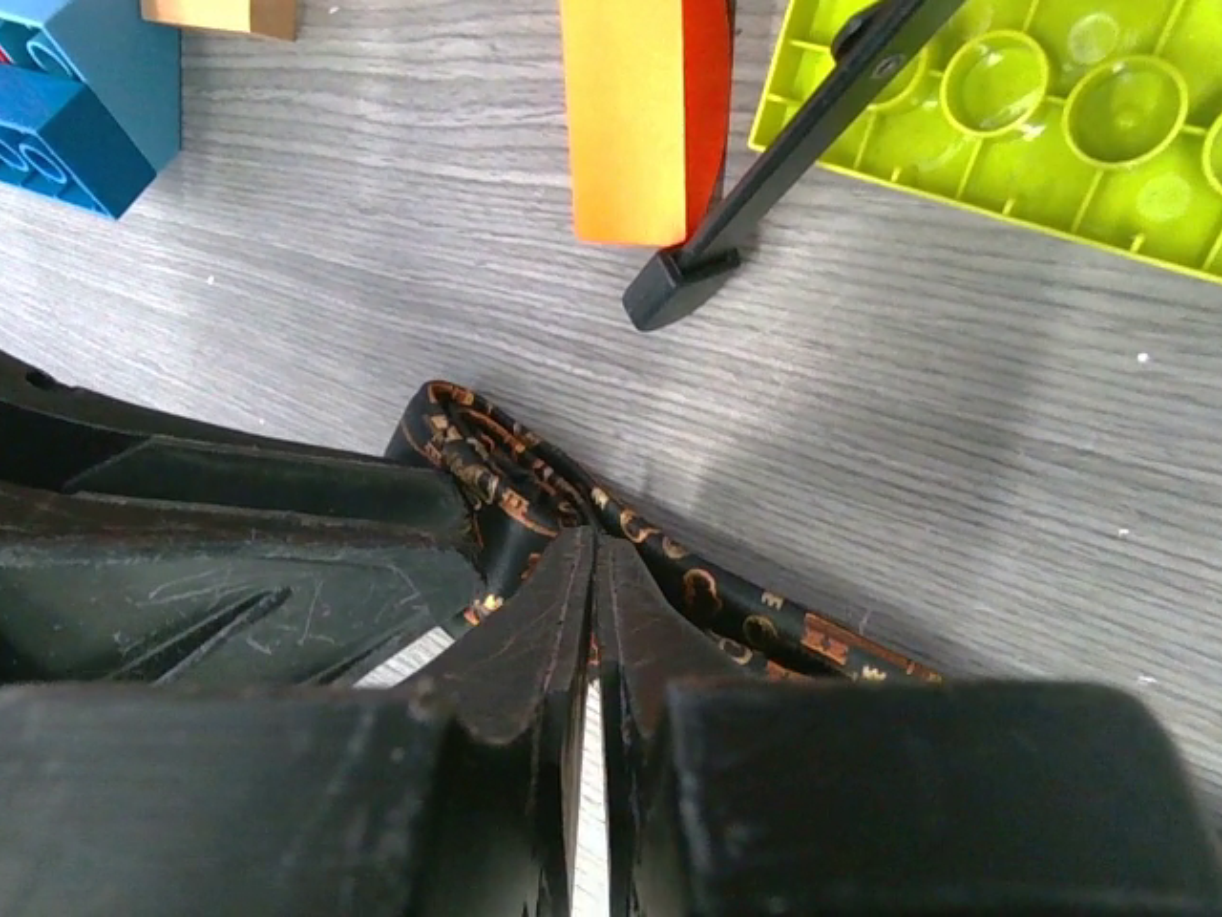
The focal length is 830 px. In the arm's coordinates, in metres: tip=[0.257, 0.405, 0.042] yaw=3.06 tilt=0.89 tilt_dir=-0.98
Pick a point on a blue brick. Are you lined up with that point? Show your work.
Blue brick: at (25, 125)
Where the gripper would land if lowered straight down: (669, 520)
Gap right in the picture ≈ -0.164 m
Gap up in the picture ≈ 0.085 m
Picture right, in the arm's axes = (cos(yaw), sin(yaw)) = (cos(3.06), sin(3.06)) = (-0.997, 0.082)
Picture up, in the arm's axes = (-sin(yaw), cos(yaw)) = (-0.082, -0.997)
Move = gap right × picture right + gap up × picture up = -0.164 × (-0.997, 0.082) + 0.085 × (-0.082, -0.997) = (0.157, -0.098) m
Goal = tip + move = (0.257, 0.405) + (0.157, -0.098) = (0.414, 0.307) m
Length of the move = √(0.157² + (-0.098)²) = 0.185 m
Lined up (within 0.02 m)? 0.185 ≥ 0.02, so no
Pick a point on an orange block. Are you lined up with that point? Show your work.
Orange block: at (644, 46)
Where the gripper would land if lowered straight down: (669, 520)
Gap right in the picture ≈ 0.006 m (measured in the arm's xy plane; from this camera angle, the point appears left of the landing spot)
Gap up in the picture ≈ 0.085 m
Picture right, in the arm's axes = (cos(yaw), sin(yaw)) = (cos(3.06), sin(3.06)) = (-0.997, 0.082)
Picture up, in the arm's axes = (-sin(yaw), cos(yaw)) = (-0.082, -0.997)
Move = gap right × picture right + gap up × picture up = 0.006 × (-0.997, 0.082) + 0.085 × (-0.082, -0.997) = (-0.013, -0.084) m
Goal = tip + move = (0.257, 0.405) + (-0.013, -0.084) = (0.244, 0.321) m
Length of the move = √((-0.013)² + (-0.084)²) = 0.085 m
Lined up (within 0.02 m)? 0.085 ≥ 0.02, so no
